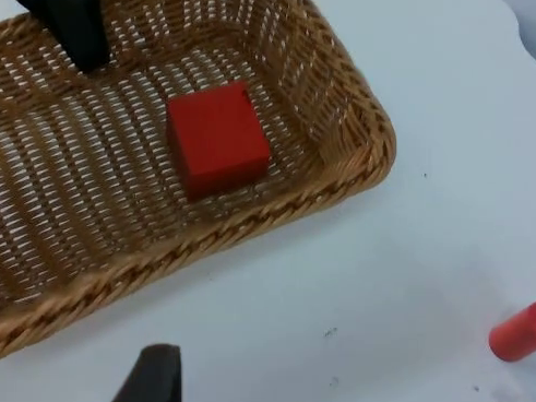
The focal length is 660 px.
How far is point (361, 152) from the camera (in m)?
0.471
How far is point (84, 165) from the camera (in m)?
0.547
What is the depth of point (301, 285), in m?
0.527
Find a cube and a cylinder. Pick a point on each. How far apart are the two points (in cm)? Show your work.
Cube: pixel (217, 139), depth ≈ 50.7 cm
Cylinder: pixel (521, 331), depth ≈ 47.7 cm
Offset in the image plane ≈ 25.6 cm
Depth offset = 50.7 - 47.7 = 3.0 cm
Straight-line distance = √(offset in the image plane² + depth offset²) = √(25.6² + 3.0²) = 25.8 cm
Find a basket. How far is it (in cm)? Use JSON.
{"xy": [362, 158], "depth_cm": 46.5}
